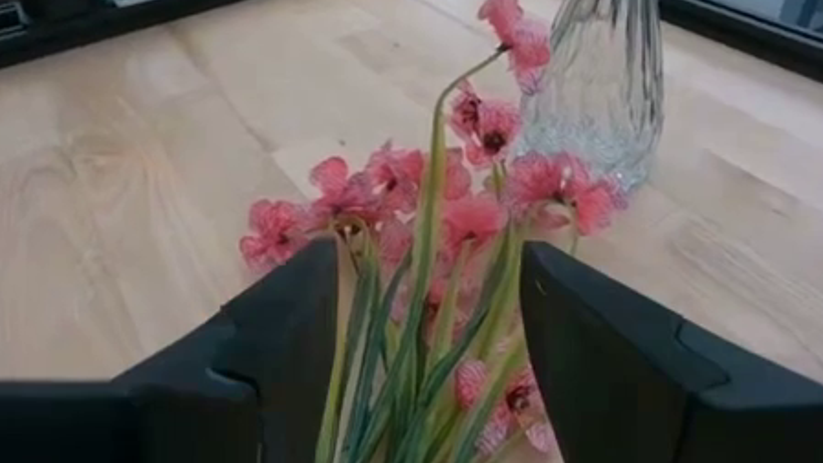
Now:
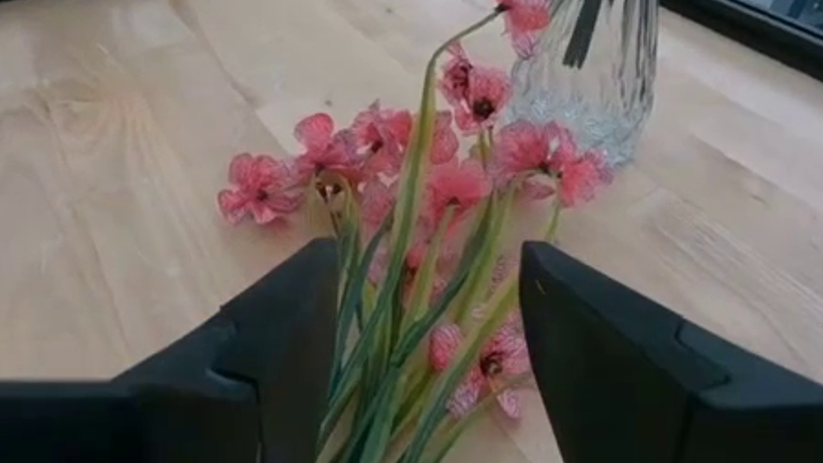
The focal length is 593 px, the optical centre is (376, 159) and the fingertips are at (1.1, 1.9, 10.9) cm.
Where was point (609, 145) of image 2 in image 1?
[622, 168]
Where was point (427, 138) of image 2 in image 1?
[440, 174]
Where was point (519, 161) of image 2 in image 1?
[533, 191]
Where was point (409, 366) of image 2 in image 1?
[436, 406]
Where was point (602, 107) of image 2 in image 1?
[612, 130]
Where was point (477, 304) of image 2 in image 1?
[500, 338]
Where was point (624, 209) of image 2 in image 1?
[642, 233]
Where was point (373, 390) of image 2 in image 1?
[402, 432]
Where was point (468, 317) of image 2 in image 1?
[492, 352]
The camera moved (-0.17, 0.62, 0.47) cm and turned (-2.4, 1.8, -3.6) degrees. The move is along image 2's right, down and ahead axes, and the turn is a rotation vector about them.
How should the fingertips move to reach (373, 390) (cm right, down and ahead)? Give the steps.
Match in image 1: (402, 432)
Lens distortion: small
Without the rotation = (402, 432) rotated by (2.4, -1.8, 3.6) degrees = (367, 403)
Parallax in y = 403 − 390 = 13 px
Pixels from centre = 403 − 159 = 244 px
Depth = (focal length × move down − pixels from centre × move ahead) ÷ parallax = (593 × 0.62 − 244 × 0.47) ÷ 13 = (367.66 − 114.68) ÷ 13 = 252.98 ÷ 13 = 19.5 cm
Right of the camera = (x − centre x) × depth ÷ focal length = (373 − 376) × 19.5 ÷ 593 = -0.1 cm
Down from the camera = (y − centre y) × depth ÷ focal length = (390 − 159) × 19.5 ÷ 593 = 7.6 cm
From the fingertips = (right, down, depth) − fingertips = (-0.1, 7.6, 19.5) − (1.1, 1.9, 10.9) = (-1.2, 5.7, 8.6) cm
Between the fingers? no
